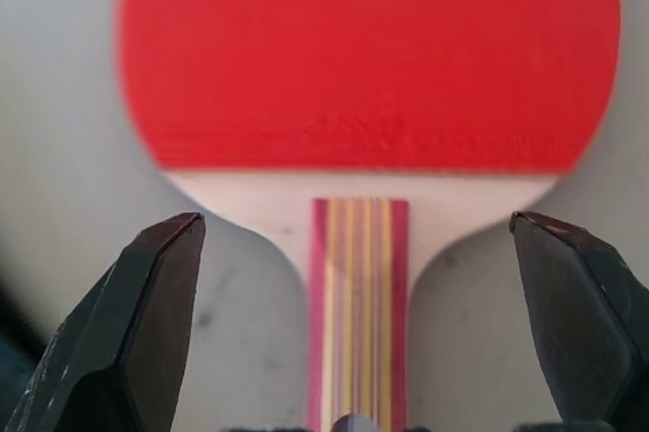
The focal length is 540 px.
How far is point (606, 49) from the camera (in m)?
0.146
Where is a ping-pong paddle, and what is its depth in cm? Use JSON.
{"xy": [368, 57], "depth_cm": 14.9}
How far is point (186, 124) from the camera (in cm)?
15.1
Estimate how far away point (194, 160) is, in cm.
14.9
